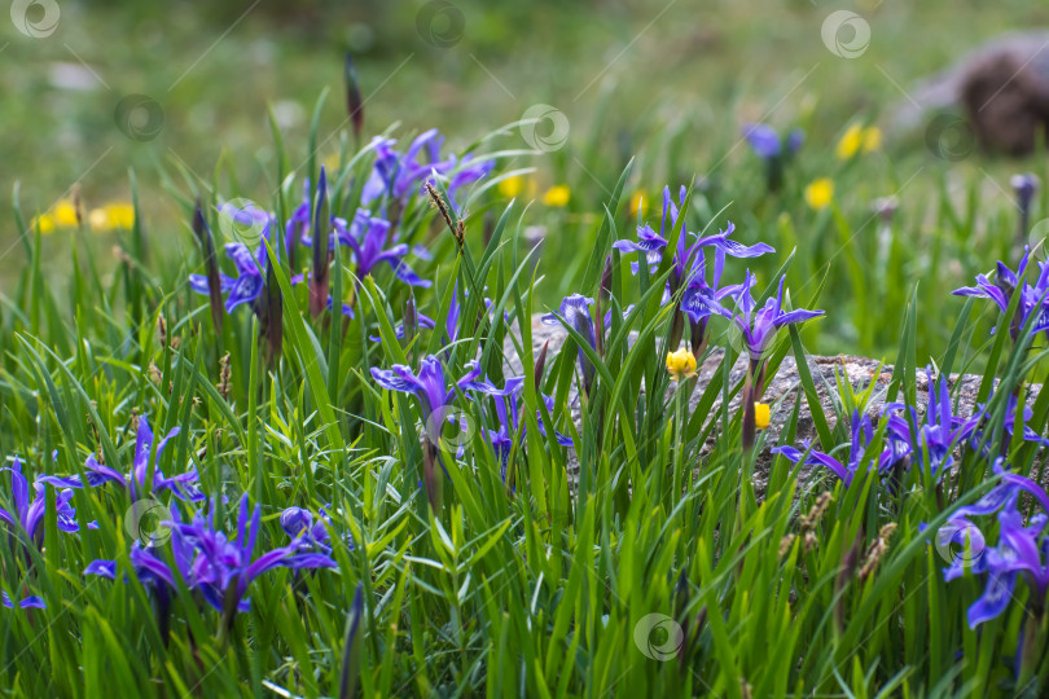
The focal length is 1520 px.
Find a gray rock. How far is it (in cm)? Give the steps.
Location: (773, 390)
Endpoints: (509, 370), (1034, 394)
Size in the image = sqrt((1034 - 509)^2 + (394 - 370)^2) = 526 px
Physical size: about 24.1 cm
Distance from the camera = focal length * physical size / size in the image = 1520 * 24.1 / 526 = 69.6 cm
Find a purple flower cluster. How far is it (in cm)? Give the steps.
Location: (216, 558)
Endpoints: (84, 571), (328, 548)
Size in the image = sqrt((328 - 84)^2 + (571 - 548)^2) = 245 px
Physical size: about 8.7 cm
Distance from the camera = focal length * physical size / size in the image = 1520 * 8.7 / 245 = 54.0 cm
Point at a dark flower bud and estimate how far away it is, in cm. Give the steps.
Location: (320, 249)
Endpoints: (316, 316), (323, 166)
Size in the image = sqrt((323 - 316)^2 + (316 - 166)^2) = 150 px
Physical size: about 7.1 cm
Distance from the camera = focal length * physical size / size in the image = 1520 * 7.1 / 150 = 71.9 cm
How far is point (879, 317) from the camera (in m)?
0.94
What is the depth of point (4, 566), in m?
0.60
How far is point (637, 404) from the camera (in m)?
0.64
